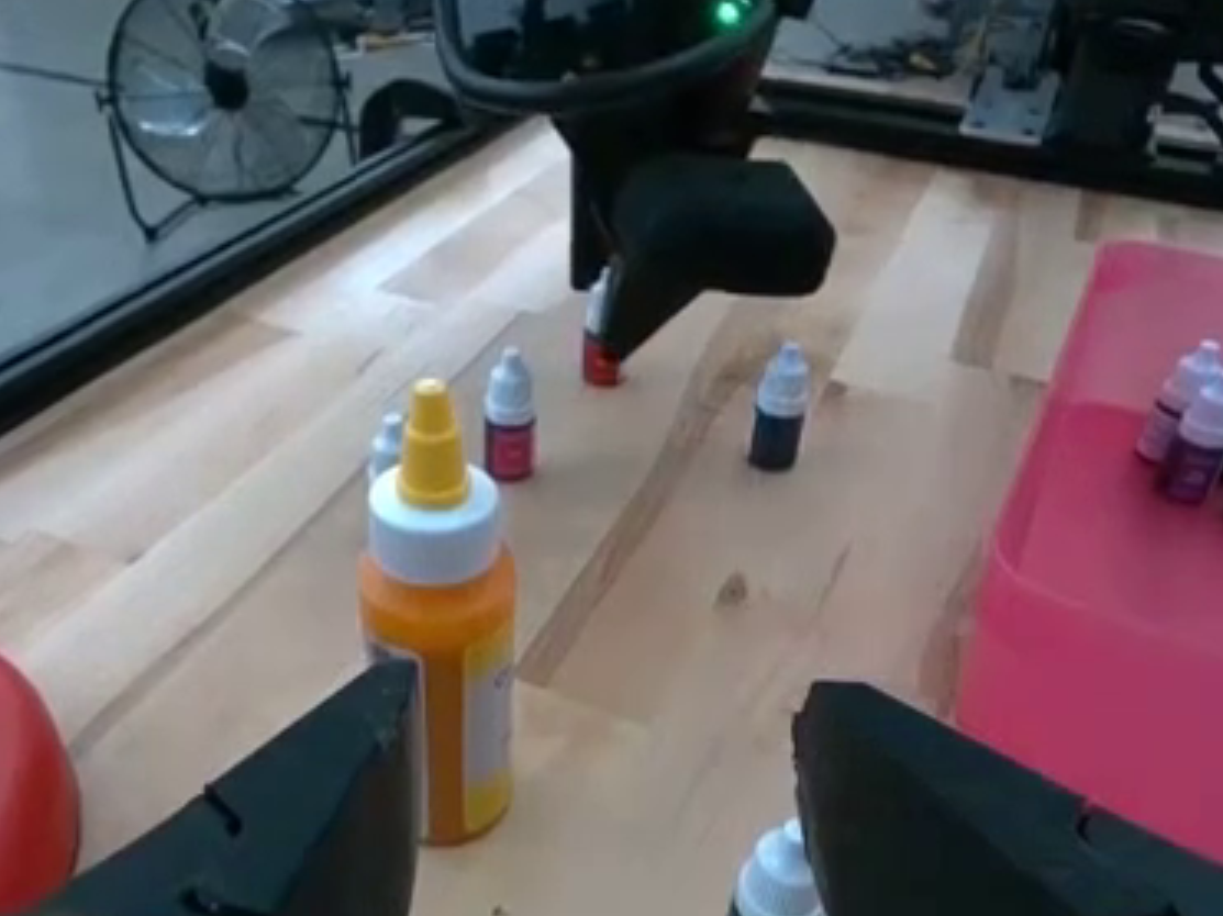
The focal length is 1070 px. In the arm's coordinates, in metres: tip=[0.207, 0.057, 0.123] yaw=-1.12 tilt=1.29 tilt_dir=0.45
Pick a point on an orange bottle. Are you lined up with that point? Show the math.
Orange bottle: at (436, 565)
Spot straight below the gripper: below the image
Error right in the image ≈ -0.027 m
Error up in the image ≈ 0.095 m
Image right, in the arm's axes = (cos(yaw), sin(yaw)) = (cos(-1.12), sin(-1.12)) = (0.436, -0.900)
Image up, in the arm's axes = (-sin(yaw), cos(yaw)) = (0.900, 0.436)
Move = error right × image right + error up × image up = -0.027 × (0.436, -0.900) + 0.095 × (0.900, 0.436) = (0.074, 0.066) m
Target = tip + move = (0.207, 0.057) + (0.074, 0.066) = (0.281, 0.123) m
Length of the move = √(0.074² + 0.066²) = 0.099 m
Lined up (within 0.02 m)? 0.099 ≥ 0.02, so no
